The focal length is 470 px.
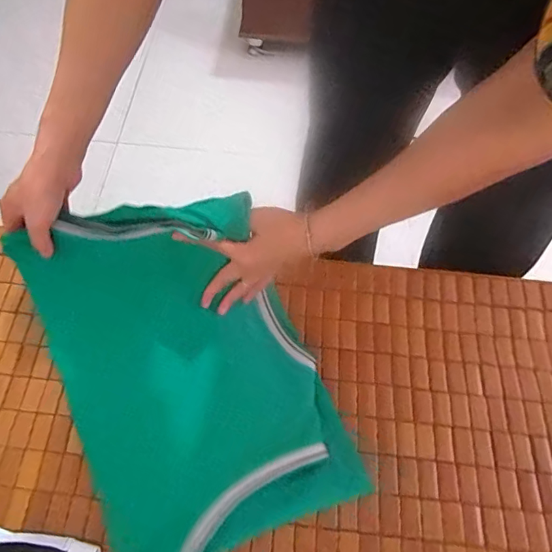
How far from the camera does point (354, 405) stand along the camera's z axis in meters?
0.551

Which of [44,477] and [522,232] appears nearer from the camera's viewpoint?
[44,477]

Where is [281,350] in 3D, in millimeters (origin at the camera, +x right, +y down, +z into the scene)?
(5, 89, 562)

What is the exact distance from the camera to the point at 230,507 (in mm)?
477

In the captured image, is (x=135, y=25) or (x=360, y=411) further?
(x=360, y=411)

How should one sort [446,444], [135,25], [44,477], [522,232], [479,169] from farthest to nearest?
[522,232] > [446,444] > [44,477] > [135,25] > [479,169]

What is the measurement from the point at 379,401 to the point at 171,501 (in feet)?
0.837

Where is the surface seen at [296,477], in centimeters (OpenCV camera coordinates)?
(2.1, 21.2, 49.9)

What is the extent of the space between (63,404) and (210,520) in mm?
208

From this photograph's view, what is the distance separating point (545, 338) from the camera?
61.8cm

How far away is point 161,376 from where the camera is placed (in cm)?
52.5

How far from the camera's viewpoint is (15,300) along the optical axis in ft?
1.891

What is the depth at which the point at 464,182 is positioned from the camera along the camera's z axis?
1.273 ft

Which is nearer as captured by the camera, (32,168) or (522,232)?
(32,168)

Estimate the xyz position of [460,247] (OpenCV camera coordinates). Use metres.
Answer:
(0.297, -0.046, 0.794)

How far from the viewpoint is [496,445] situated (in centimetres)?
54.5

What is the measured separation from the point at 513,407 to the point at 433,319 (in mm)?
131

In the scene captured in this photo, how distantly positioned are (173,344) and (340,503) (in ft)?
0.808

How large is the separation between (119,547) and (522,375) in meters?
0.488

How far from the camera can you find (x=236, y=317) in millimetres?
574

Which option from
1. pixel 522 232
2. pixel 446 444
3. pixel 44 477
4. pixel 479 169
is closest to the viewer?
pixel 479 169

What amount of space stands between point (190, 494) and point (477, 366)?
366mm

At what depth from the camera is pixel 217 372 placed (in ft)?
1.778
